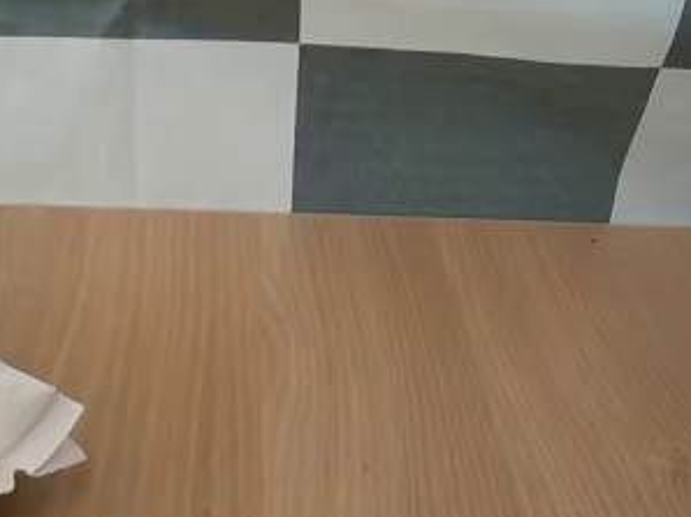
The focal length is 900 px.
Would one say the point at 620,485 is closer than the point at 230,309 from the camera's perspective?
Yes

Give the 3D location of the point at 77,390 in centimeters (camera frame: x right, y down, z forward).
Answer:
(-9.7, 4.8, 31.6)

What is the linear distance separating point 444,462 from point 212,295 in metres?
0.12

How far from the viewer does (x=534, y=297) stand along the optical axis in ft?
1.32

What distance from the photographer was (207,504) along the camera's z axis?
278mm

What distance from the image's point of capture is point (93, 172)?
42.7 cm

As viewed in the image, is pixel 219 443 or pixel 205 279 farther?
pixel 205 279

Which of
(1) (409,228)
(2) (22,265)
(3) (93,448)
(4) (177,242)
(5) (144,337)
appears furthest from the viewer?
(1) (409,228)

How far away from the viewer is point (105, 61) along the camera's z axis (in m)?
0.41

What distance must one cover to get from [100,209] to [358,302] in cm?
13.7

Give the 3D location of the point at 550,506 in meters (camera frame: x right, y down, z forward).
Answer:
(0.065, 0.080, 0.297)

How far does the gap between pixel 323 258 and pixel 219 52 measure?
10.5 cm

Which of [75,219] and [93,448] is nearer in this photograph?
[93,448]

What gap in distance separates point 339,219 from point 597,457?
177mm

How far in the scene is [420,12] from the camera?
1.325ft

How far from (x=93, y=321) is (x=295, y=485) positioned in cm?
11.6

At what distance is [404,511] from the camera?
0.29 metres

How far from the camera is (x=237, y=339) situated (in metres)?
0.35

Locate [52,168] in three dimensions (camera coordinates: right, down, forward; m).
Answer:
(-0.142, -0.044, 0.423)

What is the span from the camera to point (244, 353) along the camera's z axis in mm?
346

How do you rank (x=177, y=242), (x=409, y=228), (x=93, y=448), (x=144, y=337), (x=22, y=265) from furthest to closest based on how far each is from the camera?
(x=409, y=228)
(x=177, y=242)
(x=22, y=265)
(x=144, y=337)
(x=93, y=448)

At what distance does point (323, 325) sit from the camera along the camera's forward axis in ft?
1.21

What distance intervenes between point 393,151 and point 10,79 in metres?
0.18
